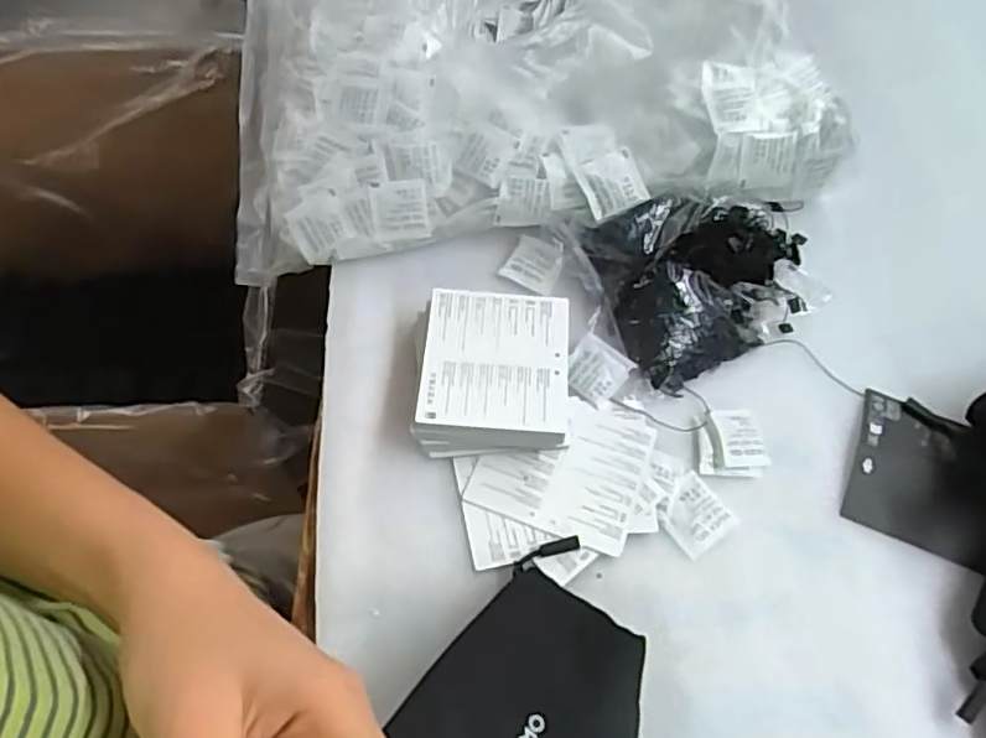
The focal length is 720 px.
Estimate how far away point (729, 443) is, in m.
0.459
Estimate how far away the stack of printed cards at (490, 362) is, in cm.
46.1
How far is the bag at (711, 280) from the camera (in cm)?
49.8
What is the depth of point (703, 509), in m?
0.436
